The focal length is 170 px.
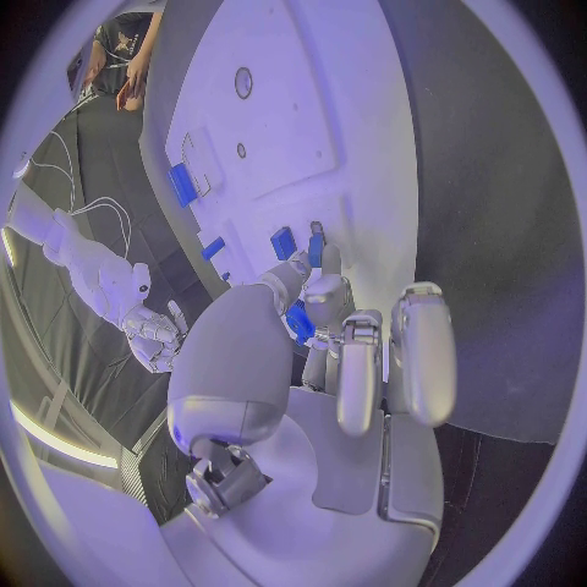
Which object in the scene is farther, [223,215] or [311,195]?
[223,215]

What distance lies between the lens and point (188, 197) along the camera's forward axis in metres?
0.229

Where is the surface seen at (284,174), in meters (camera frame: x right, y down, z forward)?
(-0.010, -0.077, 0.120)

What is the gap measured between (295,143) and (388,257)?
0.312 feet

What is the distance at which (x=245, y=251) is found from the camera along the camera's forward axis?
9.54 inches

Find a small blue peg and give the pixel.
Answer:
[316, 251]

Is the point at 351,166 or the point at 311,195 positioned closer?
the point at 351,166

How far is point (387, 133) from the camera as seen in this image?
0.224ft

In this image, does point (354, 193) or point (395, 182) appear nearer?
point (395, 182)

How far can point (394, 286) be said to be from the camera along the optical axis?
0.124 meters

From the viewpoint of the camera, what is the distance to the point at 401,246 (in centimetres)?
10.2

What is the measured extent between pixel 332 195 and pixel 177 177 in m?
0.259

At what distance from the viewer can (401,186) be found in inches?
3.18

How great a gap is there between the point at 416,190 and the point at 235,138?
0.505ft

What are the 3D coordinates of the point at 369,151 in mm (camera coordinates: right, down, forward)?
(44, -68, 80)

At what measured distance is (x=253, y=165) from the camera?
132 millimetres

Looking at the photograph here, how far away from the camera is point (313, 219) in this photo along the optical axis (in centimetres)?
13.0

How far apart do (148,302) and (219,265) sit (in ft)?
3.051
